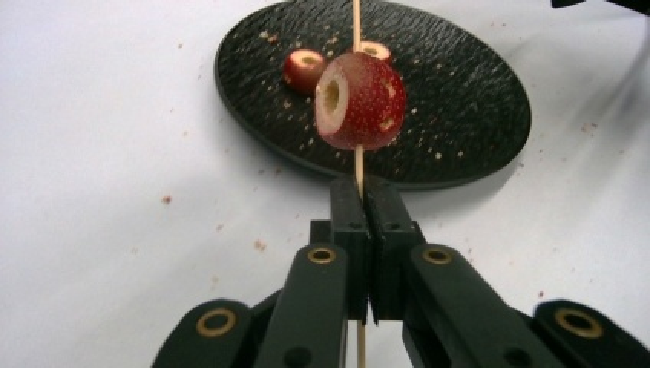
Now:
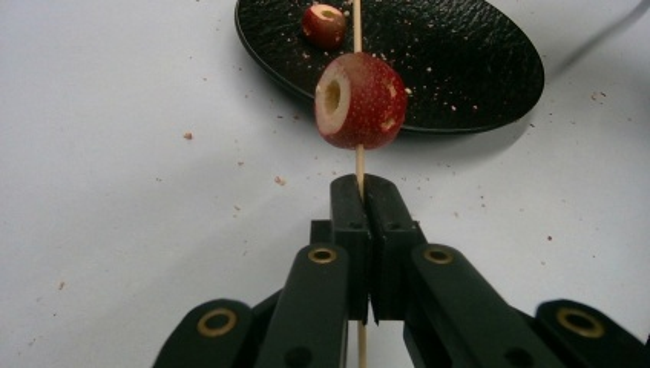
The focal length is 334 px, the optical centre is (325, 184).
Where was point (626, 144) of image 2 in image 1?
[619, 181]
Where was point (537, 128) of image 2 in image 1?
[527, 167]
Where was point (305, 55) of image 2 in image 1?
[287, 104]
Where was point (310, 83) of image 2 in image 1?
[290, 137]
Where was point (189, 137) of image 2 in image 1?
[167, 200]
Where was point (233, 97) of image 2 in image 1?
[214, 152]
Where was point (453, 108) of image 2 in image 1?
[437, 155]
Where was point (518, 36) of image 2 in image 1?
[505, 70]
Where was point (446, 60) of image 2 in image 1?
[432, 99]
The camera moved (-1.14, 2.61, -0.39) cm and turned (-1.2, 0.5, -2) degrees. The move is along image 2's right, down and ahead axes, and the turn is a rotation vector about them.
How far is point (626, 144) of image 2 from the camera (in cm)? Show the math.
Same point in image 1: (619, 181)
Lens distortion: small
With the camera's turn undone = (619, 181) rotated by (1.2, -0.5, 2) degrees = (614, 184)
Disparity in y = 184 - 144 = 40 px
Pixels from centre = 184 - 184 = 0 px
Depth = (focal length × move down - pixels from centre × move ahead) / disparity = (334 × 2.61 - 0 × (-0.39)) / 40 = (871.74 - 0) / 40 = 871.74 / 40 = 21.8 cm
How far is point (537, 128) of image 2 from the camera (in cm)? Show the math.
Same point in image 1: (527, 167)
Lens distortion: small
With the camera's turn undone = (527, 167) rotated by (1.2, -0.5, 2) degrees = (524, 167)
Disparity in y = 167 - 128 = 39 px
Pixels from centre = 167 - 184 = -17 px
Depth = (focal length × move down - pixels from centre × move ahead) / disparity = (334 × 2.61 - (-17) × (-0.39)) / 39 = (871.74 - 6.63) / 39 = 865.11 / 39 = 22.2 cm
